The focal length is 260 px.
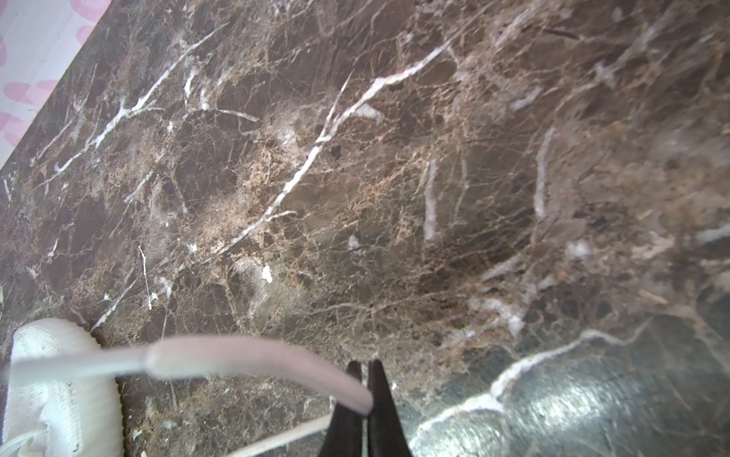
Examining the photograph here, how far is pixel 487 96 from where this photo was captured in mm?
135

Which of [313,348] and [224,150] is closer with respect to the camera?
[313,348]

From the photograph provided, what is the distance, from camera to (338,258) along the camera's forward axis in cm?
16.0

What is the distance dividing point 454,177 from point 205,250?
19.0cm

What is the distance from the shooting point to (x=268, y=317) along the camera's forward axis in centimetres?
17.6

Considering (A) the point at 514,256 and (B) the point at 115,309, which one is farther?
(B) the point at 115,309

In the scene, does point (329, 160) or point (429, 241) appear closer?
point (429, 241)

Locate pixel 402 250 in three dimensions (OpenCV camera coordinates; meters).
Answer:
(0.022, 0.011, 0.146)

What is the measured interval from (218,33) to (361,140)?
0.541ft

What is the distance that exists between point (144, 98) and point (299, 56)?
0.574 ft

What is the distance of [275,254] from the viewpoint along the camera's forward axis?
0.582 feet

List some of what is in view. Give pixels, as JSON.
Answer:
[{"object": "sneaker", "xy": [59, 387]}]

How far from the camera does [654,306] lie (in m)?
0.11

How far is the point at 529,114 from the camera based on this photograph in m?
0.13

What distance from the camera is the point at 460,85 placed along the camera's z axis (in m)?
0.14

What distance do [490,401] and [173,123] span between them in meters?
0.30

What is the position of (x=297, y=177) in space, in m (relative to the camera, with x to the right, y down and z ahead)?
(-0.046, -0.033, 0.175)

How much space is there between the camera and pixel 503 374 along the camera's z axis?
12.5cm
